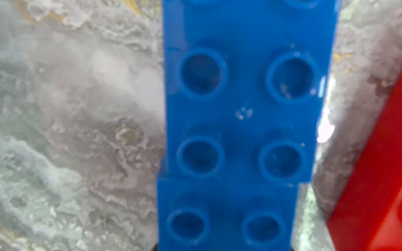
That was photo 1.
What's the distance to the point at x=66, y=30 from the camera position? roughly 7.5 cm
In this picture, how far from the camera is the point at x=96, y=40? roughly 7.5 cm
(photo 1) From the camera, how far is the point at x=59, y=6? roughly 7.2 cm
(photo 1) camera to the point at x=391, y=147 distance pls roughly 7.0 cm
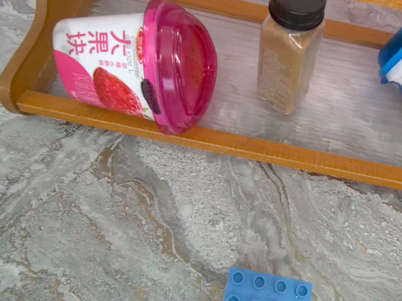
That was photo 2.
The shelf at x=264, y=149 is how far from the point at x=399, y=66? roughly 14.9 cm
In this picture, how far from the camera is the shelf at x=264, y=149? roughly 28.7 cm
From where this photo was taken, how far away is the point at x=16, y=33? roughly 41.5 cm
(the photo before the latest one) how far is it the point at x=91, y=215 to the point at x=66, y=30 roughly 5.5 cm
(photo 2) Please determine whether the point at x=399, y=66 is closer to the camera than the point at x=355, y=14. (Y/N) Y
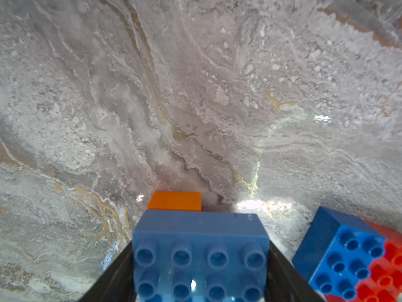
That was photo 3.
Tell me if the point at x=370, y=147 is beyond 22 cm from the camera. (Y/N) N
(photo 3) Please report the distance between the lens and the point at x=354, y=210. roughly 12.1 cm
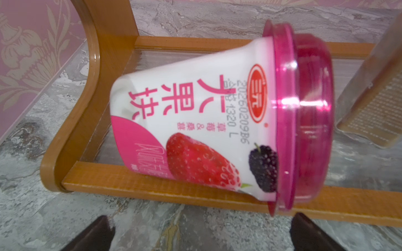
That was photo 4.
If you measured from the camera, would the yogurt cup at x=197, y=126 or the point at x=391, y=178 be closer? the yogurt cup at x=197, y=126
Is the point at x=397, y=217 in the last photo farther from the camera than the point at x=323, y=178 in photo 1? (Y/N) Y
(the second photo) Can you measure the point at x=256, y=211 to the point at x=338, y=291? roughly 9.9 cm
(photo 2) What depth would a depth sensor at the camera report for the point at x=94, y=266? roughly 27.9 cm
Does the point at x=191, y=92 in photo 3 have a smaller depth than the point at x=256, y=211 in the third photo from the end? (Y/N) Y
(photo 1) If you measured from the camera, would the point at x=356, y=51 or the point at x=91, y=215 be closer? the point at x=356, y=51
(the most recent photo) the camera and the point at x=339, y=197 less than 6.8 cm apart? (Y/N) N
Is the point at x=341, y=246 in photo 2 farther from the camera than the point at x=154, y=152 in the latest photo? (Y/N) Y
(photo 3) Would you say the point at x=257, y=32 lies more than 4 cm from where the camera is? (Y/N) Y
